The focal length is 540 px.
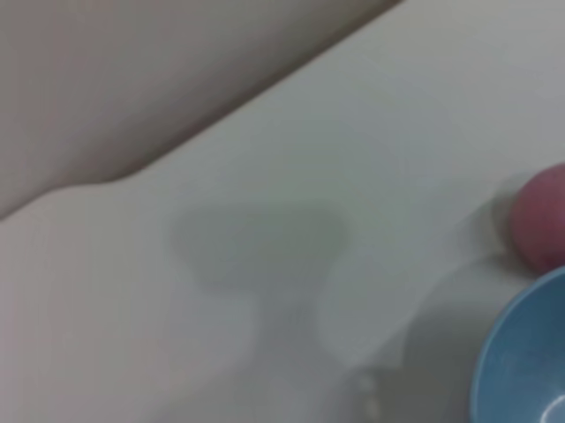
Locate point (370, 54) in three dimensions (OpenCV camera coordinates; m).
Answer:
(0.066, -0.112, 0.379)

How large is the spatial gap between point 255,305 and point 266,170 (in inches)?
3.50

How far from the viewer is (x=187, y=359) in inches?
11.89

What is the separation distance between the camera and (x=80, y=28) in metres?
0.279

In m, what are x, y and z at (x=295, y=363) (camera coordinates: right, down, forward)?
(0.010, 0.083, 0.297)

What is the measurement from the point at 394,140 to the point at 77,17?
0.652 feet

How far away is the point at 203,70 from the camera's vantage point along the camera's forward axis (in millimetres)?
360

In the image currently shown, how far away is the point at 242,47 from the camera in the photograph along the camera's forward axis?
368 millimetres

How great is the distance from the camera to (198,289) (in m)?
0.318

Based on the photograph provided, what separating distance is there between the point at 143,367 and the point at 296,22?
253mm

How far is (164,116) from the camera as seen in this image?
0.371 m

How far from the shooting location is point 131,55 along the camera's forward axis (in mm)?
313

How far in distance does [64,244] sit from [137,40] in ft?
0.431

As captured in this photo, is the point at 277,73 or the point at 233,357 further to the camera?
the point at 277,73

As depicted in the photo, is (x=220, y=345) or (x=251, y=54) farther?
(x=251, y=54)

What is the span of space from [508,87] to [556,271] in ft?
0.574

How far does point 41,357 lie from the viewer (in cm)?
30.8

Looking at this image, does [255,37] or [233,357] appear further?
[255,37]

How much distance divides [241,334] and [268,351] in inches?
0.72

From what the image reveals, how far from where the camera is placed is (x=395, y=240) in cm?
32.2

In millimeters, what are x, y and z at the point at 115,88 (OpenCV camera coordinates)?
(-97, -75, 324)
